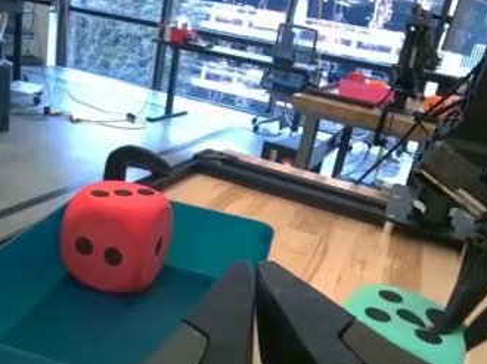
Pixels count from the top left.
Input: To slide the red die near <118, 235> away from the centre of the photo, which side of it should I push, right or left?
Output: right
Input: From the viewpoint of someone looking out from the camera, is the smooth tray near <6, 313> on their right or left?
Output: left
